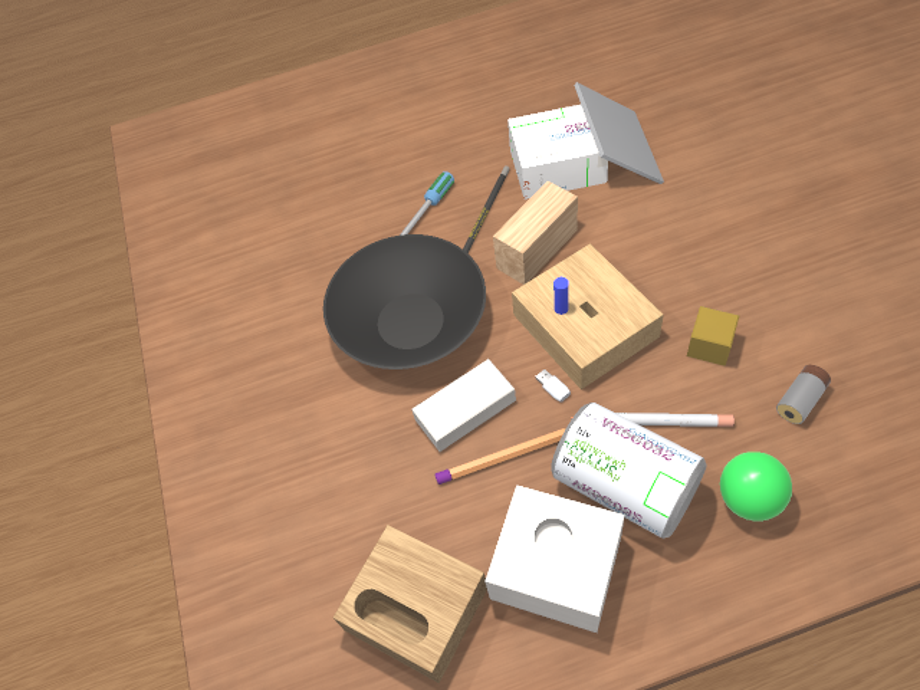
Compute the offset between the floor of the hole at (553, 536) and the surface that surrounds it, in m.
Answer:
0.012 m
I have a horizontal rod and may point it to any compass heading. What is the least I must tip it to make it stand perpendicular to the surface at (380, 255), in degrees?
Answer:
44°
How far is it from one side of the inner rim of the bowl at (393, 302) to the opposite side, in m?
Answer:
0.156 m
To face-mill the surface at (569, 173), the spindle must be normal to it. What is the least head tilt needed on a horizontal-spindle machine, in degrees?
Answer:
0°
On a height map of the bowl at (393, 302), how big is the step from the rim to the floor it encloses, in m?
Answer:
0.040 m
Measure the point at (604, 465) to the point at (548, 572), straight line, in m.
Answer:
0.097 m
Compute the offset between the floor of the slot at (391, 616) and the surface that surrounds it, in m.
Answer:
0.033 m
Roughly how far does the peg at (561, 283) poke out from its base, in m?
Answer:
0.041 m
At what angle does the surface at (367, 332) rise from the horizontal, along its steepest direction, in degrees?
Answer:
38°
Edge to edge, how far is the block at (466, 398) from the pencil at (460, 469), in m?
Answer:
0.021 m
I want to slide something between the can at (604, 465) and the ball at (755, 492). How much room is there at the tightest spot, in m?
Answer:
0.014 m
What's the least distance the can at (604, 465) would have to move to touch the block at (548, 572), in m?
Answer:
0.005 m
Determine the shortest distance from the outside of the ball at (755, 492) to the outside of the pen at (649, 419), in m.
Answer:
0.042 m
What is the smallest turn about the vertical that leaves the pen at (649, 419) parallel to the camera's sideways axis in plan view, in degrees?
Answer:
4°
